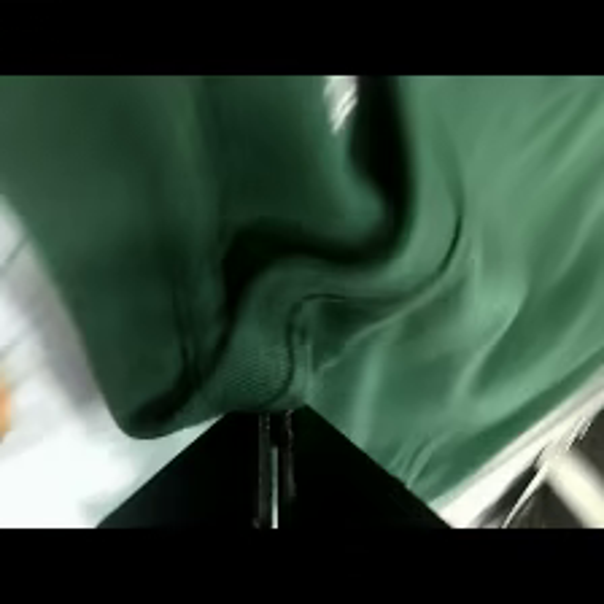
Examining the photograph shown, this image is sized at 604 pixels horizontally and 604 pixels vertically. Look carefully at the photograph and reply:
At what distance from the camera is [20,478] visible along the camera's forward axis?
13.1 cm

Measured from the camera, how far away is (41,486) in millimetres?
136

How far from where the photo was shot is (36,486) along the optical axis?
13.5 centimetres
